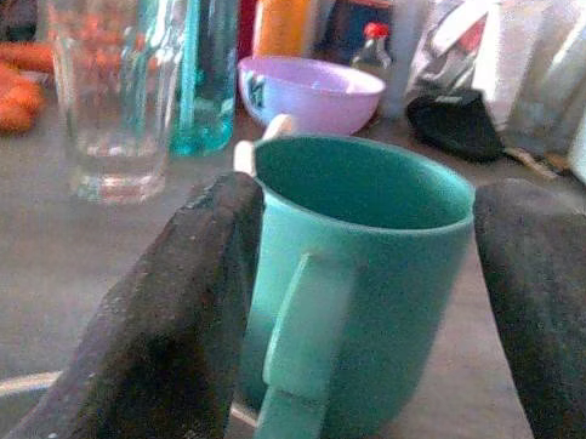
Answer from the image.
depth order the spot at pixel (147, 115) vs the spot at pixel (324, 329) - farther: spot at pixel (147, 115)
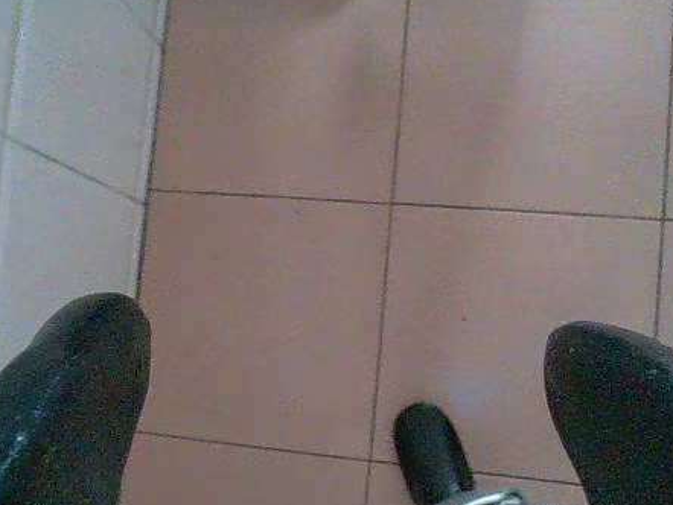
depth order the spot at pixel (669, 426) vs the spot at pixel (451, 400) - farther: spot at pixel (451, 400)
